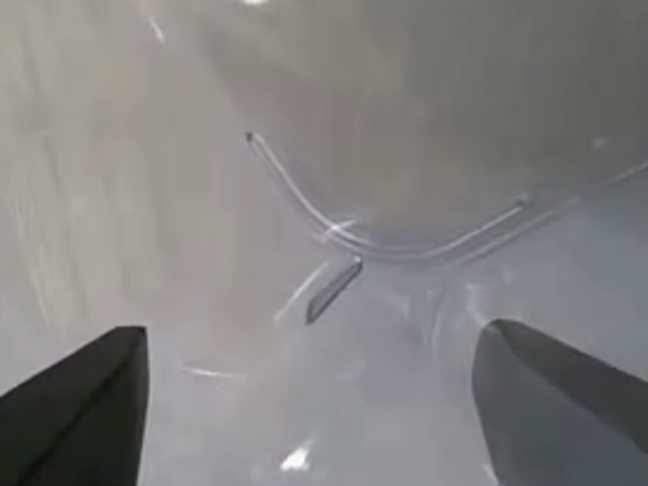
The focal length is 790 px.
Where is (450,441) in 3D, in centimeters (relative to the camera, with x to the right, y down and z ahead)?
(2.5, 4.1, 16.4)

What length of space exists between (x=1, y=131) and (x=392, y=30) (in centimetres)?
11.3

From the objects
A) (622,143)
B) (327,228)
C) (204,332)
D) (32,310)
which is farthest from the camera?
(32,310)

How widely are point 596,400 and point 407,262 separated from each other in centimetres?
7.1

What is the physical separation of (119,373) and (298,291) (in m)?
0.085

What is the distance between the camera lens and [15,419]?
73 mm

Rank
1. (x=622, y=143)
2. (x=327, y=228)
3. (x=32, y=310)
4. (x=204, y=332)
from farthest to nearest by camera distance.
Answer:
1. (x=32, y=310)
2. (x=204, y=332)
3. (x=327, y=228)
4. (x=622, y=143)

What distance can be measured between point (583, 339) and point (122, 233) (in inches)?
4.23

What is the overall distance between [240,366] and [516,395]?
0.099 m

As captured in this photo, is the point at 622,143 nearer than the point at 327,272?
Yes

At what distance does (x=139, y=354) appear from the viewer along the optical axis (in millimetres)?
95

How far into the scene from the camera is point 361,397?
17.1cm

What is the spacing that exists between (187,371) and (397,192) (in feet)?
0.256

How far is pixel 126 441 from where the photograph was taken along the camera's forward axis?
0.297ft

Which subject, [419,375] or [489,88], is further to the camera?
[419,375]

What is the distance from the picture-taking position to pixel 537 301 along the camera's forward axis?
0.144 metres

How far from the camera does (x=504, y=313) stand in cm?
14.8

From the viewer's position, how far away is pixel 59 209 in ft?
0.645

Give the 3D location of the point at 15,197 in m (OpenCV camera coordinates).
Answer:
(-0.083, -0.012, 0.204)

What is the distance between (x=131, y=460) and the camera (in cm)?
9.4

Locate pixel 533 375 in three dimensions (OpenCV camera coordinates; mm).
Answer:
(24, 15, 92)

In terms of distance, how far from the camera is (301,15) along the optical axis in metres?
0.145

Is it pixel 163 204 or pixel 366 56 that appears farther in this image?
pixel 163 204
